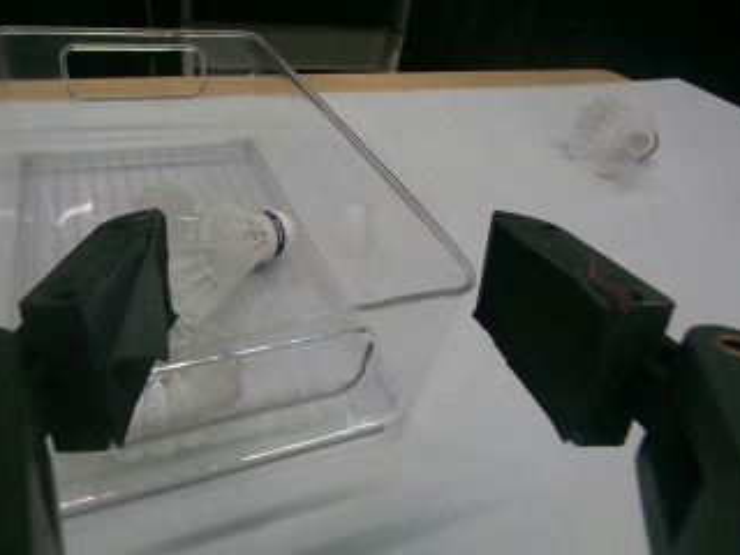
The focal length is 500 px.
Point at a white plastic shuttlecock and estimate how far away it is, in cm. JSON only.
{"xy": [611, 137], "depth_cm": 41.7}
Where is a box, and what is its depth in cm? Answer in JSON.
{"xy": [107, 109], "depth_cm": 39.6}
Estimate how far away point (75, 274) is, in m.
0.080
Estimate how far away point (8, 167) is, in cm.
29.6
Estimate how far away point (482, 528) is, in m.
0.178
